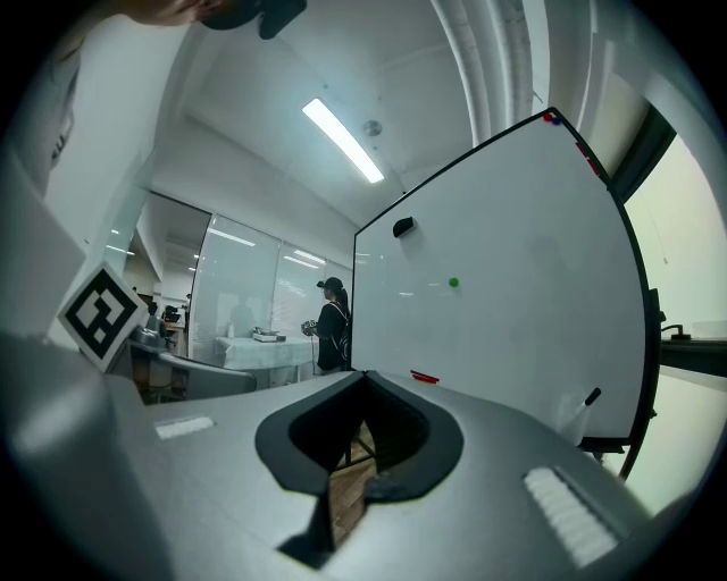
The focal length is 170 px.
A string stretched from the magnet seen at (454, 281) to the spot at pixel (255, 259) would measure 9 feet.
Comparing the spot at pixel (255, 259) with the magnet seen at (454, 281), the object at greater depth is the spot at pixel (255, 259).
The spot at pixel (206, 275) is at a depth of 6 feet.
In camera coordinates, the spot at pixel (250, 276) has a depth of 7 feet.
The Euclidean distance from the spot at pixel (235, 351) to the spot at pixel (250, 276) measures 4 feet.
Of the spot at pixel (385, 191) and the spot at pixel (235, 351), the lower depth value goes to the spot at pixel (235, 351).
